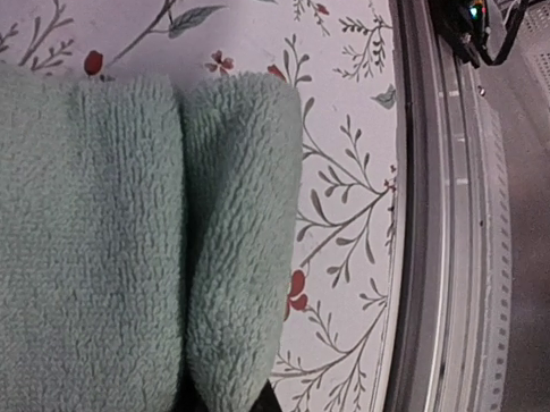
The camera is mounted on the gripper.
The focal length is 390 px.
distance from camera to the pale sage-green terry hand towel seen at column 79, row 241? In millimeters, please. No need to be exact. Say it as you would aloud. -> Seventy-seven millimetres.
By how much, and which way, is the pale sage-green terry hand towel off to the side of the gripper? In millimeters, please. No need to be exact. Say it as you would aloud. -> Thirty-one millimetres to the left.
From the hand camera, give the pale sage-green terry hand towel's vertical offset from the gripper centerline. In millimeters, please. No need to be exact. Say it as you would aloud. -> Forty-five millimetres up.
